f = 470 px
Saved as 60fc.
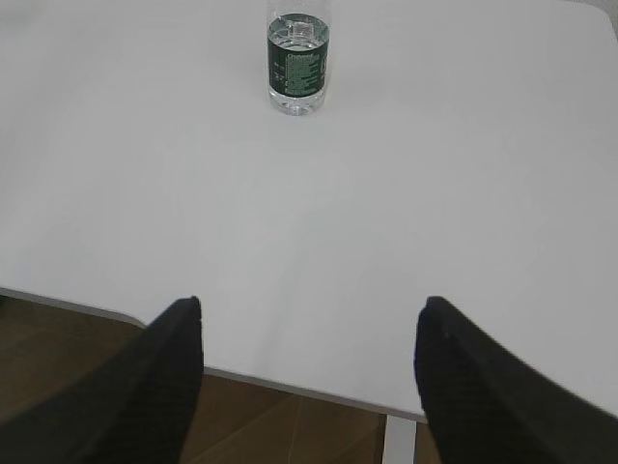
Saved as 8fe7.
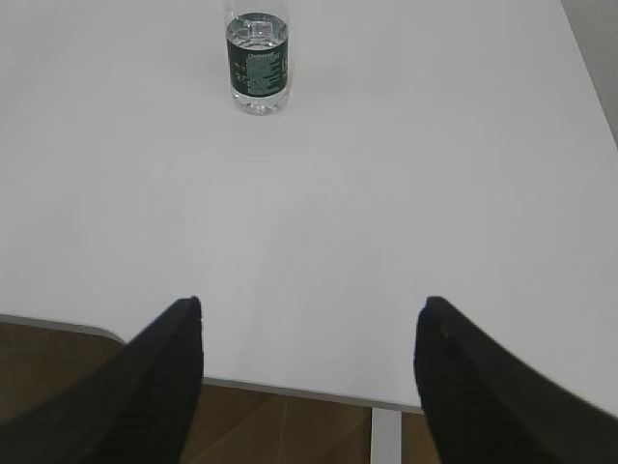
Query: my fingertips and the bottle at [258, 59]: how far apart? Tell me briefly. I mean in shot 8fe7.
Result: Looks like 0.360 m.
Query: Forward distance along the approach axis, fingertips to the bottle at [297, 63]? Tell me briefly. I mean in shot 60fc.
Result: 0.362 m more.
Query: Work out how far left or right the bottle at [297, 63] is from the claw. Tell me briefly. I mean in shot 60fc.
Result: Around 0.001 m left.
